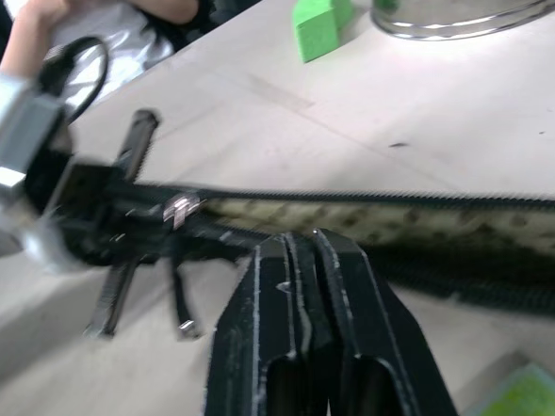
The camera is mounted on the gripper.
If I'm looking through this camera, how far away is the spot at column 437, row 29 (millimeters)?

Depth: 375 mm.

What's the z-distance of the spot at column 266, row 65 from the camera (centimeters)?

Estimated at 45.3 cm.

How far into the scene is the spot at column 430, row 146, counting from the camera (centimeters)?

28.5 cm, roughly.

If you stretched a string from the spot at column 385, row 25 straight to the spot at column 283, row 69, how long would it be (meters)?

It's about 0.125 m.

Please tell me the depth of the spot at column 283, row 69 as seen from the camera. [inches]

The depth is 17.1 in.

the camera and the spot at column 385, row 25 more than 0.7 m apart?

No.

